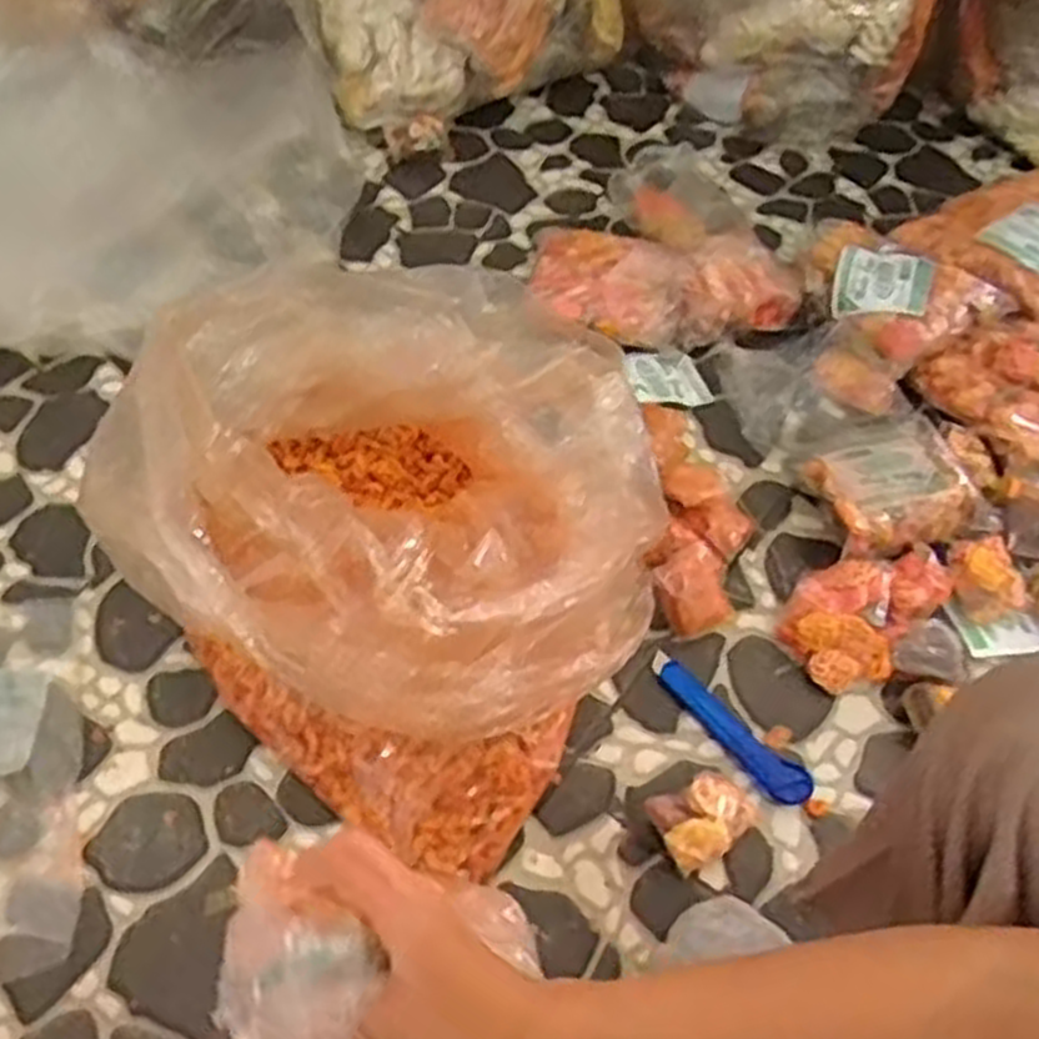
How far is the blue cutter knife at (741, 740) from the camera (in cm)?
78.4
